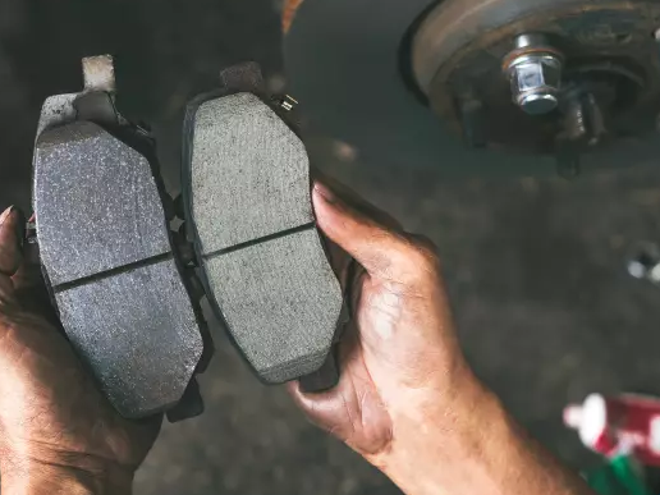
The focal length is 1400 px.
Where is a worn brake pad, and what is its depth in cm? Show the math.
Location: (114, 257)
Edges: (65, 96), (160, 411)
Size in pixels = sqrt((160 - 65)^2 + (411 - 96)^2) = 329 px
Actual size ≈ 12.8 cm
Distance = focal length * actual size / size in pixels = 1400 * 12.8 / 329 = 54.5 cm
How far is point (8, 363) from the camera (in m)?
0.57
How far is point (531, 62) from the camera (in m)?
0.61
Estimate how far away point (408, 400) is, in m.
0.63
